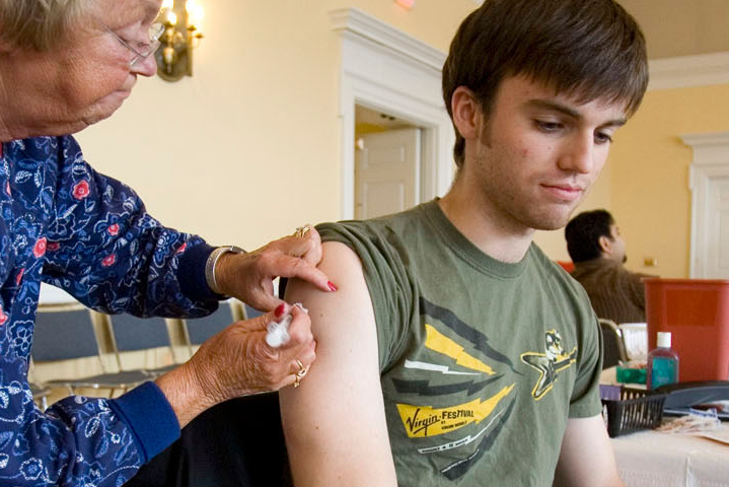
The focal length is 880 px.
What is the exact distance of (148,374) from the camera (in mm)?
4208

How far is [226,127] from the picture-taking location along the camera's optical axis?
543cm

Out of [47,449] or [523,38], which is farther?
[523,38]

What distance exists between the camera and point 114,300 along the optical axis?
133 centimetres

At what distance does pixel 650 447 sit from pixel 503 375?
0.53m

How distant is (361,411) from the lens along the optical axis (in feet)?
3.27

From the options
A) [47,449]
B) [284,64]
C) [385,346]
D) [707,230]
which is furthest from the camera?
[707,230]

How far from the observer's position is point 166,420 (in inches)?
34.9

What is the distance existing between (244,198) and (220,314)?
2.58ft

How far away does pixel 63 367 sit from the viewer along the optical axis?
439 cm

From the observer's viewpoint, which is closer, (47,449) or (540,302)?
(47,449)

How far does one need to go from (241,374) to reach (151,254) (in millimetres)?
448

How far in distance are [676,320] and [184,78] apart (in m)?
3.63

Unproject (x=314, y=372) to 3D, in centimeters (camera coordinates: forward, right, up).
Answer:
(99, -6, -15)

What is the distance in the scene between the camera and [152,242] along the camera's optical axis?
1.32m

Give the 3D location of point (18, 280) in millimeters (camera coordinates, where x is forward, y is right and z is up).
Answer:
(992, -395, -43)

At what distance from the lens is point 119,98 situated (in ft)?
3.22

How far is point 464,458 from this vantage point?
1.12 metres

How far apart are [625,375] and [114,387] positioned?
8.74ft

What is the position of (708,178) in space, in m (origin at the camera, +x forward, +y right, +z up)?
(10.41, 3.92, 0.72)

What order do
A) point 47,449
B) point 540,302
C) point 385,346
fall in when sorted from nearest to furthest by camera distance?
point 47,449
point 385,346
point 540,302

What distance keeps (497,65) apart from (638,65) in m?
0.19
